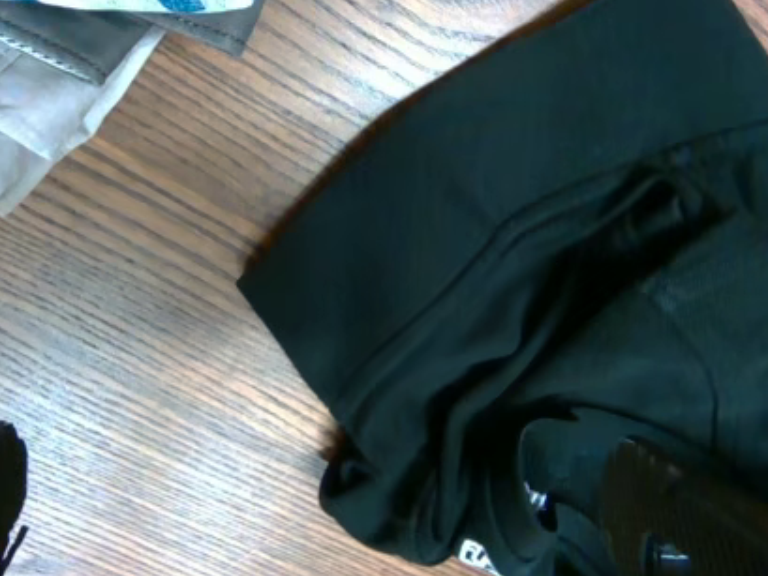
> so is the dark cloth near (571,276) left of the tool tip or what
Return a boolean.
false
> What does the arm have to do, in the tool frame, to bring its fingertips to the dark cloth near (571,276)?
8.9 centimeters right, 3.3 centimeters down and 11.6 centimeters forward
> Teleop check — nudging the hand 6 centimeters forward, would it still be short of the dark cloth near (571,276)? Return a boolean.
true
